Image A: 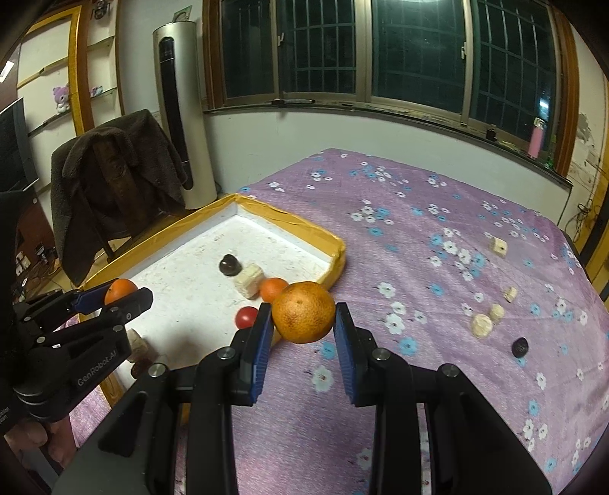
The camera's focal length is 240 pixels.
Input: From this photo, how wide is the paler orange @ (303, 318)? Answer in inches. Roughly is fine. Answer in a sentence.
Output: That'd be about 1 inch.
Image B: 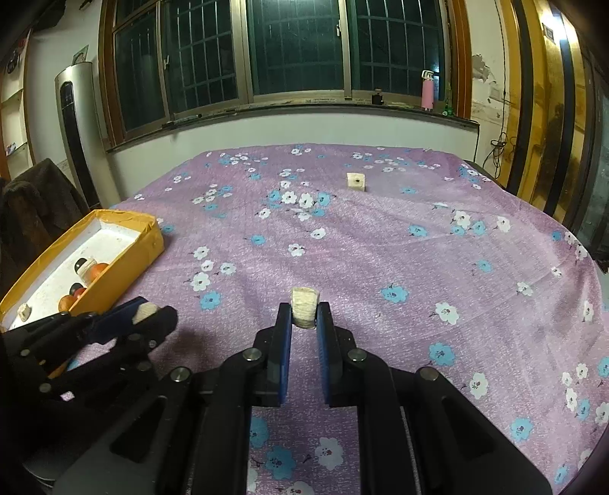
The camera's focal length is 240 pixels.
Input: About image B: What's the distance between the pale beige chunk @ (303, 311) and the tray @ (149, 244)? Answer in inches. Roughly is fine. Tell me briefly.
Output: Around 9 inches, point to point.
